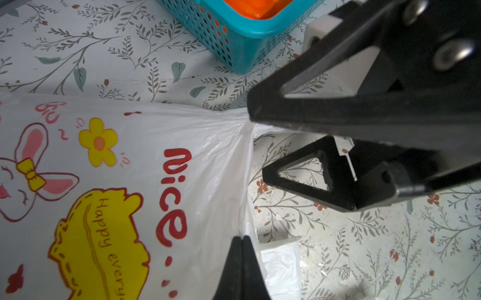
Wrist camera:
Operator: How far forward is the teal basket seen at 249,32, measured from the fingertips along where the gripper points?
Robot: 9.3 cm.
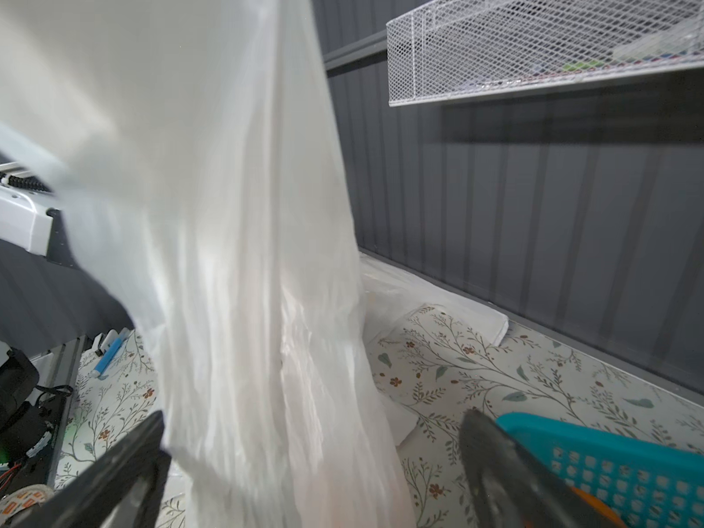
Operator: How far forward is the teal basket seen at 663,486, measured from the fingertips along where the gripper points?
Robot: 6.7 cm.
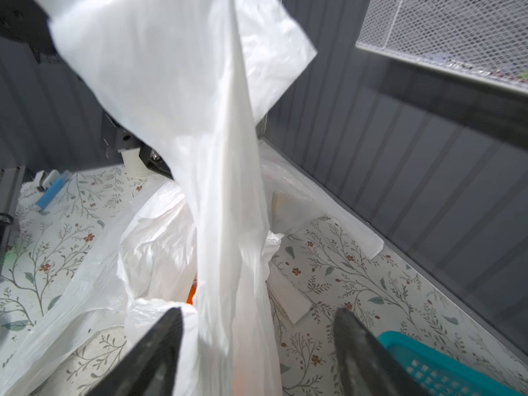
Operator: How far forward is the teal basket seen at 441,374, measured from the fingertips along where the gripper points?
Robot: 8.4 cm.
